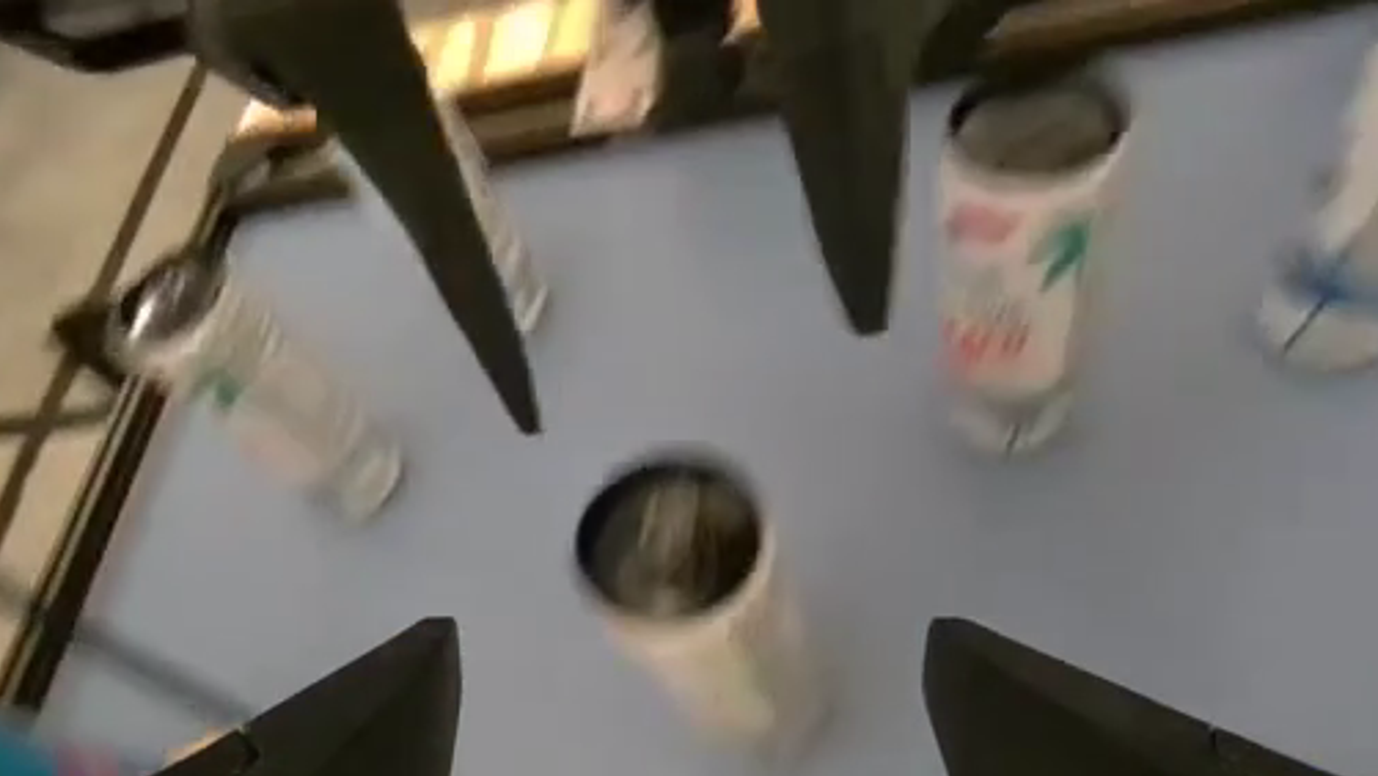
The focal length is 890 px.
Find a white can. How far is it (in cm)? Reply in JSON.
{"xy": [1038, 127], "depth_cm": 28.1}
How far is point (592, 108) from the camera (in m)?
0.575
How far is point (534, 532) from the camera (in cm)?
46.3
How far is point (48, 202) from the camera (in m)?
2.241
